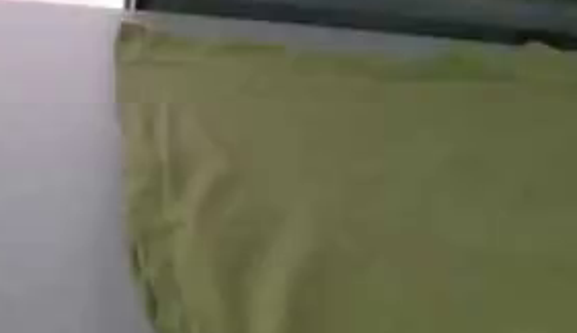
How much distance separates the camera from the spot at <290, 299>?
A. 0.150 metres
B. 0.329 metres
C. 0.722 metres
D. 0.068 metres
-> B.
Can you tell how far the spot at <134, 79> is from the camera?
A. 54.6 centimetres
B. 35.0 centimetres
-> A.
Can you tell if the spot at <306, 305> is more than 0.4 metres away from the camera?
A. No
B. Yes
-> A.
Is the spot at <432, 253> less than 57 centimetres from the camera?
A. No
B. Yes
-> B.
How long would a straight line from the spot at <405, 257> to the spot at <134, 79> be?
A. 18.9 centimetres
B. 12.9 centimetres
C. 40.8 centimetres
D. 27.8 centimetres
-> D.
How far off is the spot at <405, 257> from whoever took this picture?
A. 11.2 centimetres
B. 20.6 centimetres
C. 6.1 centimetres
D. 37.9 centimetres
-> D.
